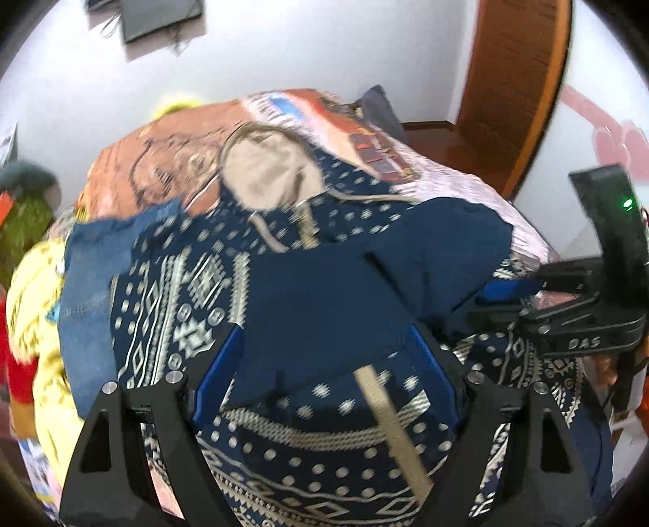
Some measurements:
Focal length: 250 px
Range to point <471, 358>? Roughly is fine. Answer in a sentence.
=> That's 185 mm.
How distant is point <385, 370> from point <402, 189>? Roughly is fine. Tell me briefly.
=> Roughly 269 mm in a straight line.
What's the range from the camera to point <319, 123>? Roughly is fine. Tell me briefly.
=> Estimated at 511 mm.
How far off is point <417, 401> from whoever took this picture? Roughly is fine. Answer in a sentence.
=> It's about 163 mm away.
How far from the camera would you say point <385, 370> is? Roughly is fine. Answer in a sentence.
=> I'd estimate 189 mm.
